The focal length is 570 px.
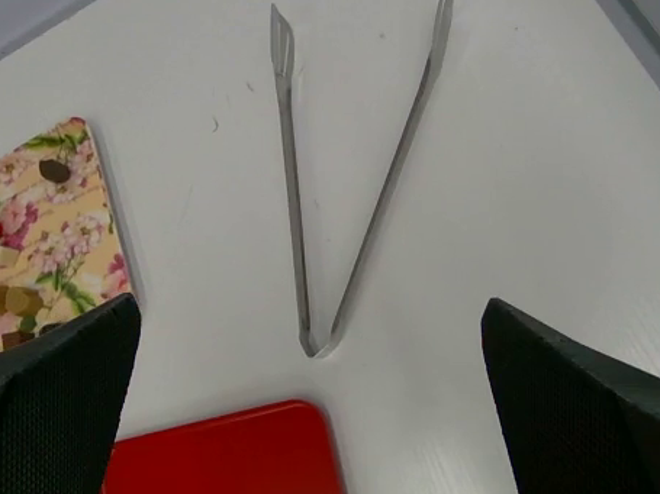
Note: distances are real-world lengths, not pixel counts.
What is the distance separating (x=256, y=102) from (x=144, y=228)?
0.136m

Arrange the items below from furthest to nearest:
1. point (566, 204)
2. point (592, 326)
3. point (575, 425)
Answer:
point (566, 204), point (592, 326), point (575, 425)

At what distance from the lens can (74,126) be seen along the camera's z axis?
498 millimetres

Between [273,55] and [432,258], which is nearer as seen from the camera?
[432,258]

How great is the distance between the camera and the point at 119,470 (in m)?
0.401

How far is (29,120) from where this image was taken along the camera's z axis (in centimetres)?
52.9

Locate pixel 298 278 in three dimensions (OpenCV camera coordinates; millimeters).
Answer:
(-23, 23, 404)

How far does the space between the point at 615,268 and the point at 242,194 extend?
0.860 feet

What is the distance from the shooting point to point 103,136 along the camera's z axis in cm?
49.6

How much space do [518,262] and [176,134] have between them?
291 mm

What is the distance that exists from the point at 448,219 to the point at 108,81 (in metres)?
0.338

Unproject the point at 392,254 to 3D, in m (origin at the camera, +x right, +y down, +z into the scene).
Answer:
(0.042, 0.005, 0.389)

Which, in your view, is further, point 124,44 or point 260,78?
point 124,44

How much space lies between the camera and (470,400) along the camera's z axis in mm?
349

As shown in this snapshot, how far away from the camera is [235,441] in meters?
0.382

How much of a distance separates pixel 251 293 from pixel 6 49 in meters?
0.400

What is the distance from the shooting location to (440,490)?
340 millimetres

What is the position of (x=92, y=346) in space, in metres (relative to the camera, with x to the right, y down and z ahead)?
(-0.051, 0.021, 0.120)

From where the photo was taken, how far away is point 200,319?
419mm

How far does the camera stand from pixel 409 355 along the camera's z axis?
36.7 centimetres

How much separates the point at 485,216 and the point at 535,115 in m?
0.079

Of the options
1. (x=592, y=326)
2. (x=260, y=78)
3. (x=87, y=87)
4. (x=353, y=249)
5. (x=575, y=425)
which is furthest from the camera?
(x=87, y=87)

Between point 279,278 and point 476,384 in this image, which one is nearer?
point 476,384
